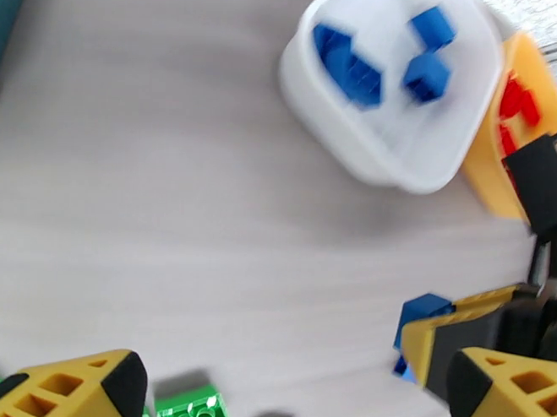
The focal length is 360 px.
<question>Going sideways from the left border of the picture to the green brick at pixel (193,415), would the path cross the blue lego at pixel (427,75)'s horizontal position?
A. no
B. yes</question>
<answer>A. no</answer>
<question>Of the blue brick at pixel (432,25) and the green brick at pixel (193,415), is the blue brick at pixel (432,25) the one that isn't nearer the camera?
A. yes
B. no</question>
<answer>A. yes</answer>
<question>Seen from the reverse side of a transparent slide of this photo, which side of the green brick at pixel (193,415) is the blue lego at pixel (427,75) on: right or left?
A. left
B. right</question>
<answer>A. left</answer>
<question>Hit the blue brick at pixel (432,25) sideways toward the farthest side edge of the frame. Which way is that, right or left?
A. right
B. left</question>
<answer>B. left</answer>
